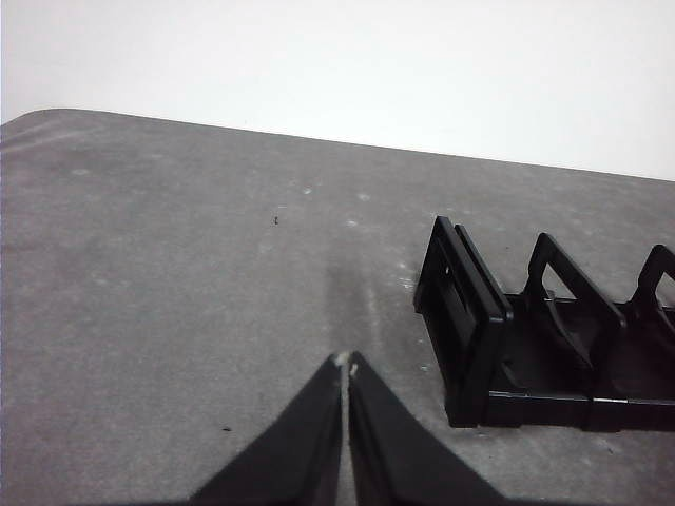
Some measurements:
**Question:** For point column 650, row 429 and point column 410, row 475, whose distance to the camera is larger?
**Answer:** point column 650, row 429

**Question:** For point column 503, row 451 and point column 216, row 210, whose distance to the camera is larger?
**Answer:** point column 216, row 210

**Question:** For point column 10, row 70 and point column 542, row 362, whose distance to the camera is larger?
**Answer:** point column 10, row 70

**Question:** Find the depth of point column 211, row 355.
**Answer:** roughly 0.303 m

